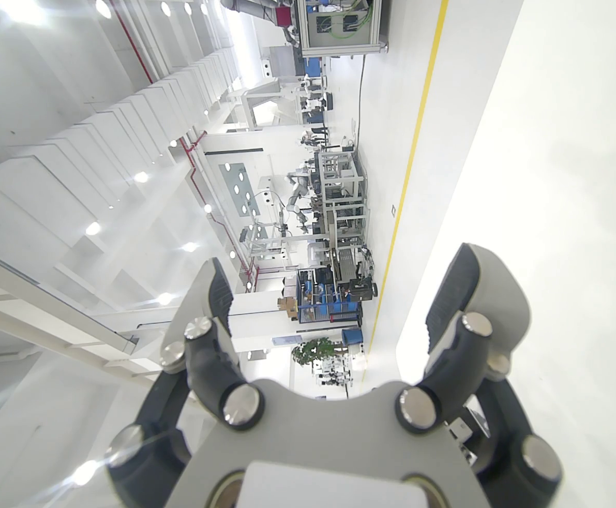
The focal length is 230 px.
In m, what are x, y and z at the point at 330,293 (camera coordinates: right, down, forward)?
(0.565, 0.900, 5.468)

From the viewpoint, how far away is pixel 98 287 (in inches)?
153.72

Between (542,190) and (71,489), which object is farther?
(71,489)

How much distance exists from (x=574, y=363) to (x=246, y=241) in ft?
15.117

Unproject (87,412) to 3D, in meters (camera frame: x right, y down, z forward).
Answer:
(-3.532, 2.555, 4.285)

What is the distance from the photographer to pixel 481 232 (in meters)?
0.304

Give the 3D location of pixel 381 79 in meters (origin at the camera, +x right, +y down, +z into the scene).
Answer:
(0.872, -2.051, 2.515)

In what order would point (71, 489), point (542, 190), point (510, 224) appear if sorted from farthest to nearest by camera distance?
point (71, 489) > point (510, 224) > point (542, 190)

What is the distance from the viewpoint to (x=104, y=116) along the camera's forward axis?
334.2 centimetres

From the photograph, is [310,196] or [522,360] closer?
[522,360]

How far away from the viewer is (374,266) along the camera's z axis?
4093 mm

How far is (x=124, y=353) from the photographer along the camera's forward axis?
467.0cm

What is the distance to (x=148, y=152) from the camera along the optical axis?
4.042 meters

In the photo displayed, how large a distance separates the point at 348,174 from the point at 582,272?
420.6 cm

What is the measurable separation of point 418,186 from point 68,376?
5712 millimetres

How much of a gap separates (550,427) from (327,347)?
604.5 cm

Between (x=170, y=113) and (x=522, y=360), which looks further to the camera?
(x=170, y=113)

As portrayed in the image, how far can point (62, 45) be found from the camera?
3.131 m

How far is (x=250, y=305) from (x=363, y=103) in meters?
5.104

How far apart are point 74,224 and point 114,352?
2416 millimetres

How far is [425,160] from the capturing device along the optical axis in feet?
5.768

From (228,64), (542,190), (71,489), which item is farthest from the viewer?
(228,64)

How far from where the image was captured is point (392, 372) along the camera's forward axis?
344.8 centimetres
